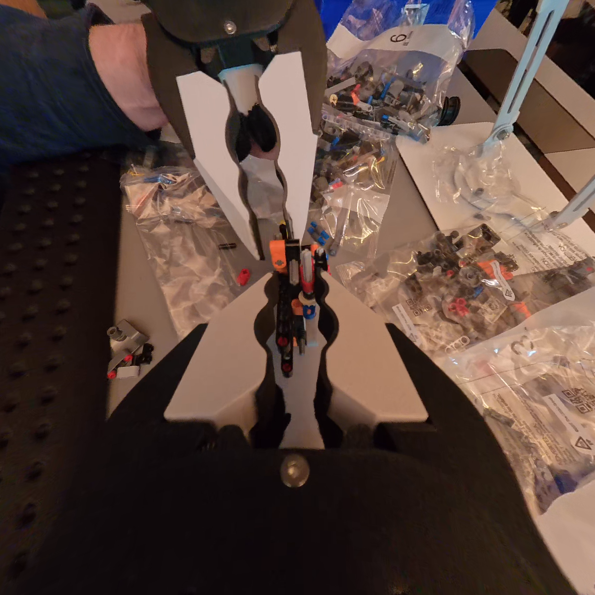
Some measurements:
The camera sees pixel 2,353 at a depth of 0.18 m.
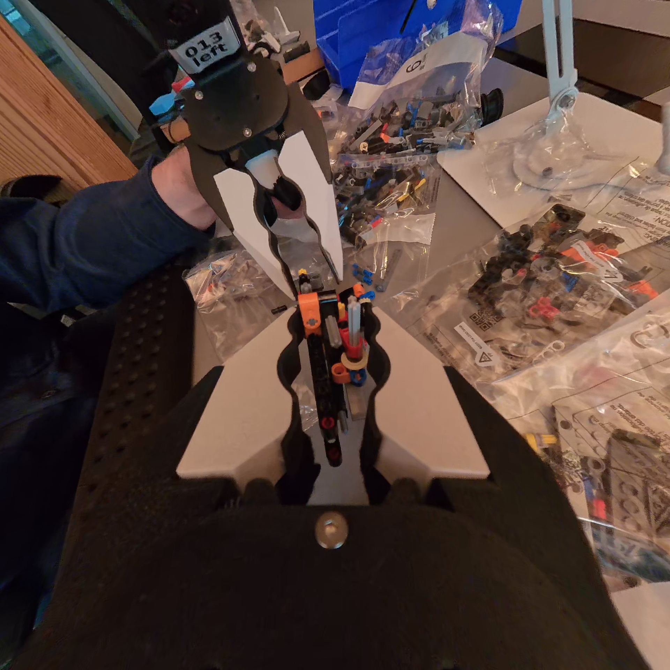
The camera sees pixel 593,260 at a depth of 0.20 m.
